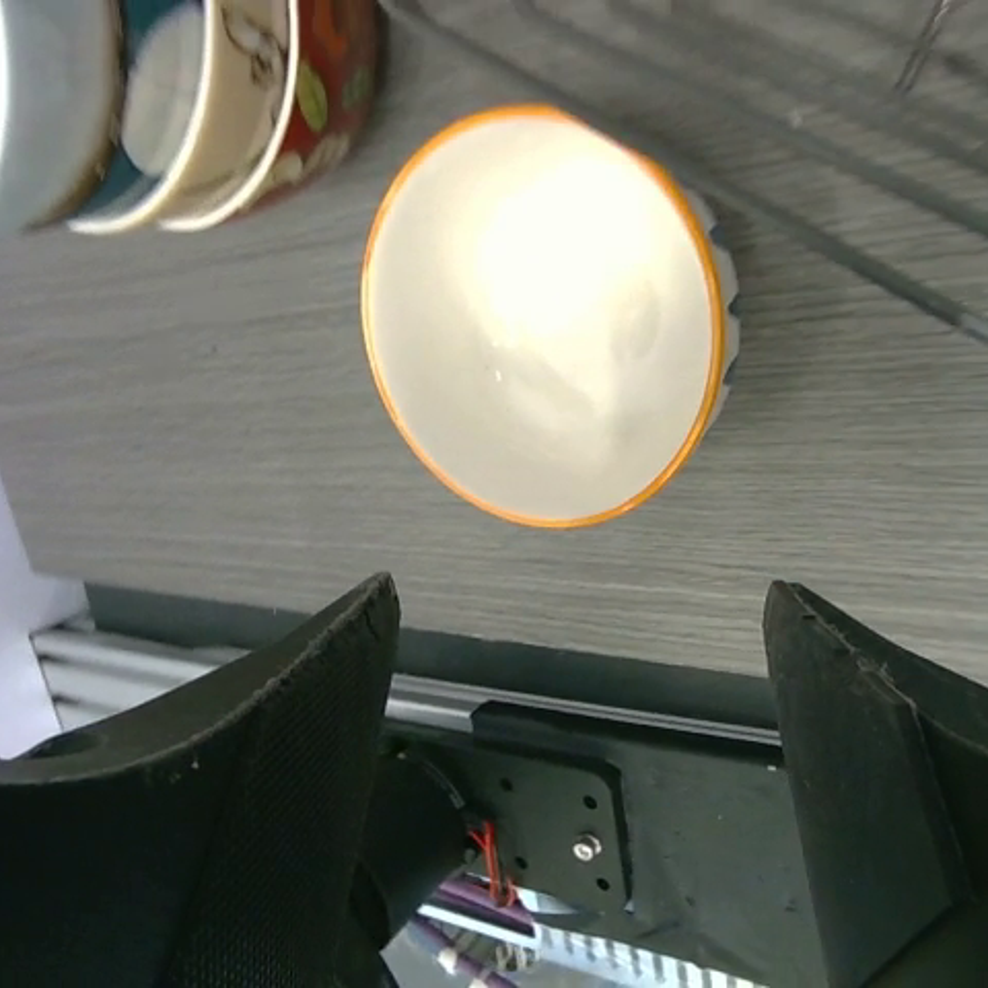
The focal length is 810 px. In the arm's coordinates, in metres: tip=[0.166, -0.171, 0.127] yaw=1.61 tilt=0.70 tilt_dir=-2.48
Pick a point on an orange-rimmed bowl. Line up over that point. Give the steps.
Orange-rimmed bowl: pixel (552, 287)
Going straight down, the gripper lands at: (764, 446)
Gap right in the picture ≈ -0.058 m
Gap up in the picture ≈ 0.048 m
Picture right, in the arm's axes = (cos(yaw), sin(yaw)) = (cos(1.61), sin(1.61)) = (-0.039, 0.999)
Picture up, in the arm's axes = (-sin(yaw), cos(yaw)) = (-0.999, -0.039)
Move = gap right × picture right + gap up × picture up = -0.058 × (-0.039, 0.999) + 0.048 × (-0.999, -0.039) = (-0.046, -0.060) m
New position = tip + move = (0.166, -0.171) + (-0.046, -0.060) = (0.120, -0.231) m
Distance to move = √((-0.046)² + (-0.060)²) = 0.076 m
Lined up before the move (within 0.02 m)? 0.076 ≥ 0.02, so no
